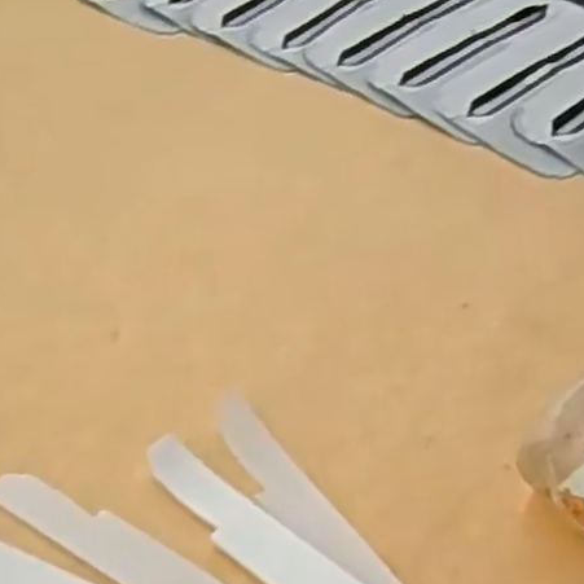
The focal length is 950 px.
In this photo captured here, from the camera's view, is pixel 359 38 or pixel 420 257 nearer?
pixel 420 257

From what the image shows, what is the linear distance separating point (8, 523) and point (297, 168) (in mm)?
296

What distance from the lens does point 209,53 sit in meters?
0.733

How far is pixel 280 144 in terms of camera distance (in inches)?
25.69

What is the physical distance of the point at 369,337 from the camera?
1.718 ft

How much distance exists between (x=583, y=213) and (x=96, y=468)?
0.326 metres

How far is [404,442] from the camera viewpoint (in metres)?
0.470

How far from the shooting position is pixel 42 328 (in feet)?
1.822

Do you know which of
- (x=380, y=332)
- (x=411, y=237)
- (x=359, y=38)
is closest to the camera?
(x=380, y=332)

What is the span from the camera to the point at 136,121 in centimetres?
67.3

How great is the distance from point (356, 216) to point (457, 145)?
0.095m

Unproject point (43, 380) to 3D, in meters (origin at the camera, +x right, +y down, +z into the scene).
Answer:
(-0.134, 0.048, 0.525)

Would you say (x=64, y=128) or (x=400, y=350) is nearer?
(x=400, y=350)

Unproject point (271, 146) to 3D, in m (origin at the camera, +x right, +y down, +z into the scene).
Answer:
(-0.014, -0.099, 0.652)

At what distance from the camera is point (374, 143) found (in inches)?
25.59

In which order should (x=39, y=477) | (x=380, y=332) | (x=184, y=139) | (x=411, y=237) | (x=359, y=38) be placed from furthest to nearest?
(x=359, y=38)
(x=184, y=139)
(x=411, y=237)
(x=380, y=332)
(x=39, y=477)

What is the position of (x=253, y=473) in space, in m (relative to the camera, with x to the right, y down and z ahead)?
(-0.019, 0.088, 0.466)

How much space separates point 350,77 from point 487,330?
0.888 ft

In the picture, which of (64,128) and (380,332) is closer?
(380,332)

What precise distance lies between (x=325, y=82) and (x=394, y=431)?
1.058 feet

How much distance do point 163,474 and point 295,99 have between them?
325 mm

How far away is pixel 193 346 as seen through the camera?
20.94 inches

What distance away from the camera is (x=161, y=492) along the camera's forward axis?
463 millimetres
